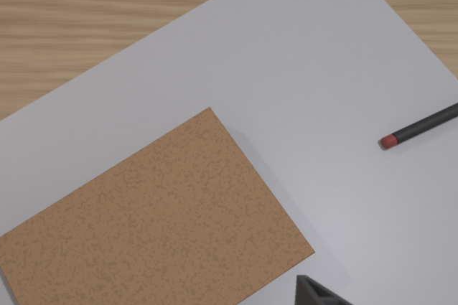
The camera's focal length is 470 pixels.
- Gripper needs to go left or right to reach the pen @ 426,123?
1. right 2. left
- 1.
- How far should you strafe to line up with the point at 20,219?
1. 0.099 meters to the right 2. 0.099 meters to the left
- 2.
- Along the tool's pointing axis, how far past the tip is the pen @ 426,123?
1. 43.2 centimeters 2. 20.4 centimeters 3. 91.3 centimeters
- 2.
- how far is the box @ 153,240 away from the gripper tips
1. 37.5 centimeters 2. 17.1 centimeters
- 2.
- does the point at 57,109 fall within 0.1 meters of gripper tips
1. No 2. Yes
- 1.
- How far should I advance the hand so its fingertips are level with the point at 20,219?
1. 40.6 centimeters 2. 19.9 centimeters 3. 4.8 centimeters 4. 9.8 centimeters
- 2.
